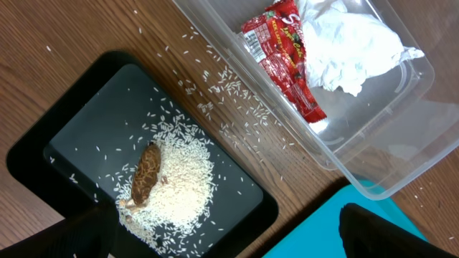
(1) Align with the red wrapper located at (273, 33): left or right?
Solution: right
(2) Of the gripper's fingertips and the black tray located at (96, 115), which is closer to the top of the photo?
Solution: the black tray located at (96, 115)
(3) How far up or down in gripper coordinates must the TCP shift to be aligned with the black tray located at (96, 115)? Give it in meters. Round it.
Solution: down by 0.04
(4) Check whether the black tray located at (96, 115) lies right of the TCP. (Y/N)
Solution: N
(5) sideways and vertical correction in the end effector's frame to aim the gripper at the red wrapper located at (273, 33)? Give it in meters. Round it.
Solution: right by 0.05; up by 0.06
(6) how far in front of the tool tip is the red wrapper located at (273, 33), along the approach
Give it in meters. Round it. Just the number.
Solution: 0.19
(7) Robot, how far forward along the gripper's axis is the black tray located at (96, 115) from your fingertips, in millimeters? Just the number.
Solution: 189
